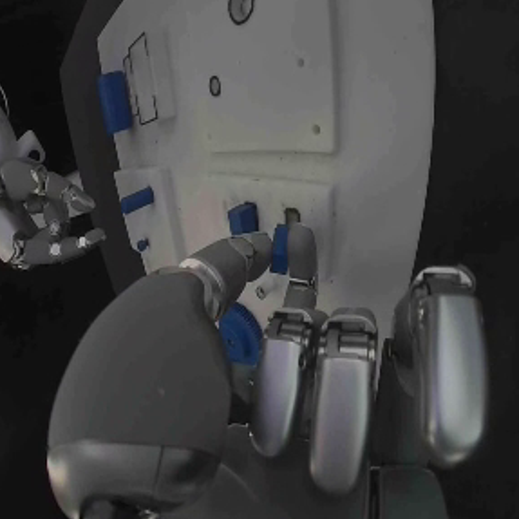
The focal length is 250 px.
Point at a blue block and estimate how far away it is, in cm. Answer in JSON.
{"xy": [118, 114], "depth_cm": 23.5}
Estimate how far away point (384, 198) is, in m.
0.11
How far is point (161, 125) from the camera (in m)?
0.22
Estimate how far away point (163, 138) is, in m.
0.23
